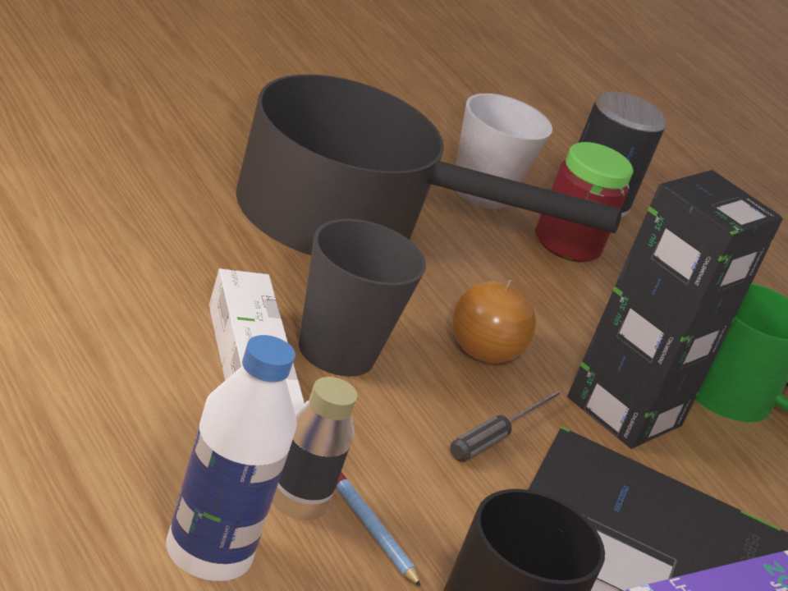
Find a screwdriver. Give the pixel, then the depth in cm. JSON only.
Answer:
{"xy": [487, 434], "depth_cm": 122.7}

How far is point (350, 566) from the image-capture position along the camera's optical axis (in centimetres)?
108.7

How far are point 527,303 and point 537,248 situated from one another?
21.7cm

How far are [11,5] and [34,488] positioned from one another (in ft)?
2.399

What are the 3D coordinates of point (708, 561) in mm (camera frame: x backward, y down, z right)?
(-1161, 192, 227)

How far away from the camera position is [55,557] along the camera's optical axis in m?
1.014

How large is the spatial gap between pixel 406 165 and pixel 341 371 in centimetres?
30.2

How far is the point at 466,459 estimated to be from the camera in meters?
1.212

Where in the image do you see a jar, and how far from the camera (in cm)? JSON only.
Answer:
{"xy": [591, 182], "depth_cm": 148.4}

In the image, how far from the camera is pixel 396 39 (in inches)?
72.80

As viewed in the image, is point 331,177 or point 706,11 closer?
point 331,177

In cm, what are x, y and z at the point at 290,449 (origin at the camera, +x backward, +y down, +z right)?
(-109.1, 10.4, -7.0)

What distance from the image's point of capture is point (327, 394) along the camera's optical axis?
1.072 metres

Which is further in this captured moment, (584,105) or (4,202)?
(584,105)

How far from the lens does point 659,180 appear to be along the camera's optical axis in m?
1.740

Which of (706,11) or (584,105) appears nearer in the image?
(584,105)

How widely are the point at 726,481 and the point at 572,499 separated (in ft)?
0.610

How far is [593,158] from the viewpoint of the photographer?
1498 mm

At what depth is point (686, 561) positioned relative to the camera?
3.788 ft
